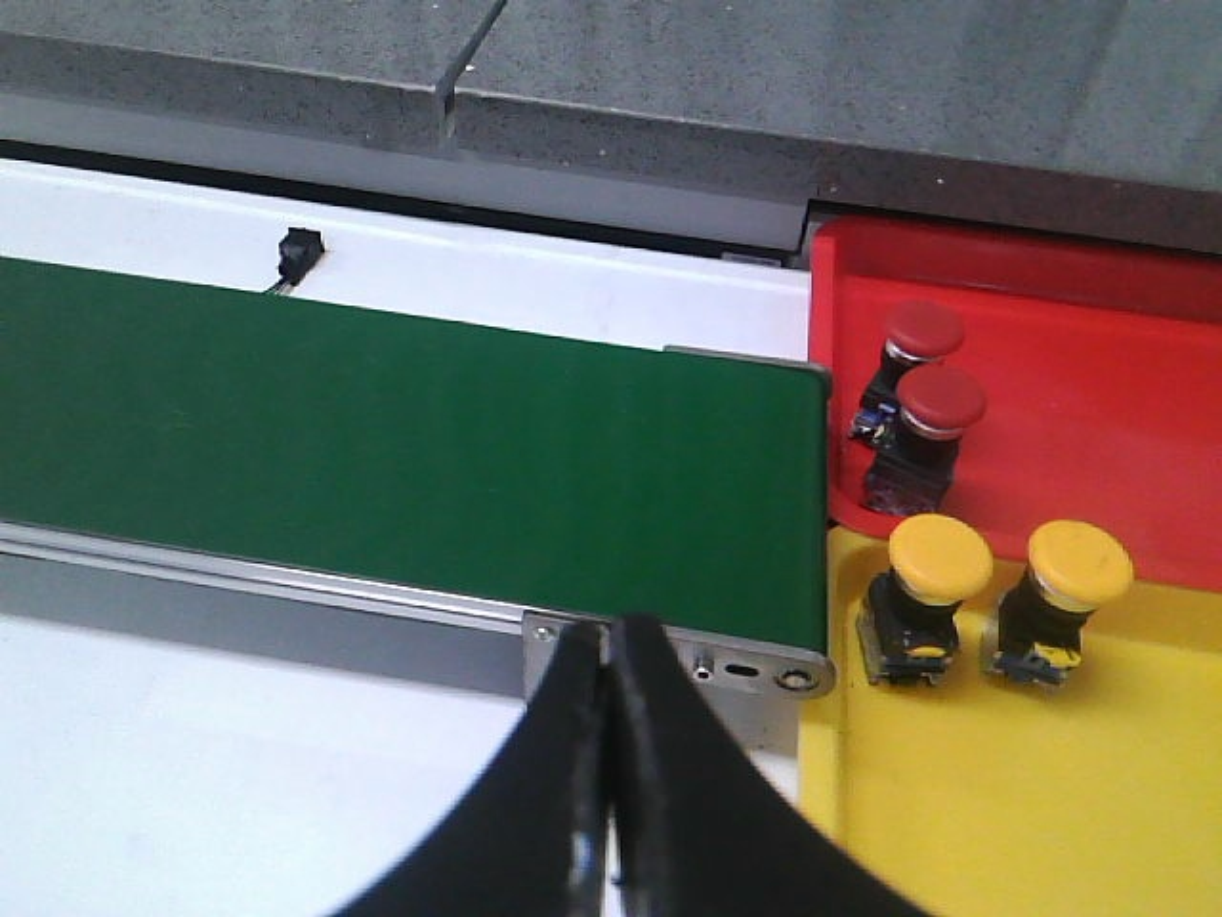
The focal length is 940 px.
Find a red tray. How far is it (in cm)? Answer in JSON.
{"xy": [1093, 348], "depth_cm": 55.5}
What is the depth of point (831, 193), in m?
0.554
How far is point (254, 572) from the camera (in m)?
0.353
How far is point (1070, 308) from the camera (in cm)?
58.1
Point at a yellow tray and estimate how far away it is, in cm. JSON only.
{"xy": [995, 797], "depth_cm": 36.7}
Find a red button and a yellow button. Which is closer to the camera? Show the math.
Red button: pixel (923, 329), depth ≈ 44.4 cm
Yellow button: pixel (940, 554), depth ≈ 35.4 cm
Depths: 35.4 < 44.4
Closer: yellow button
